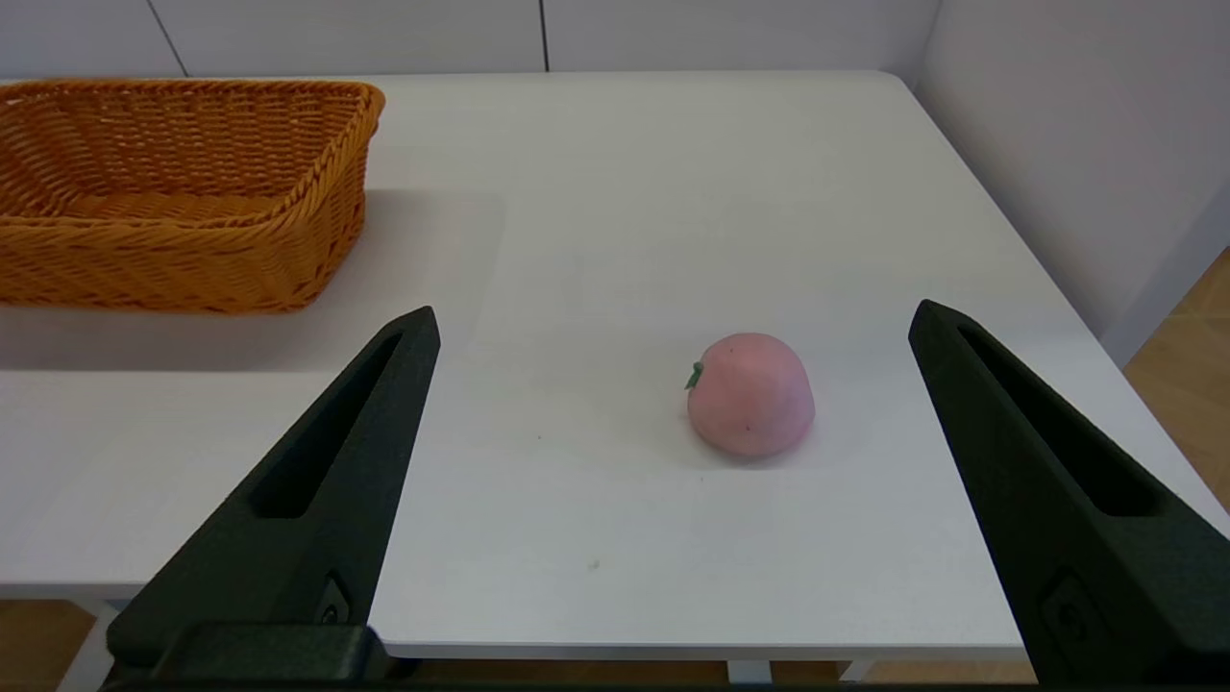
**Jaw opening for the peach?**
5.7 cm

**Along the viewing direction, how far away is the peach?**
27.0 cm

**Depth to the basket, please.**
48.2 cm

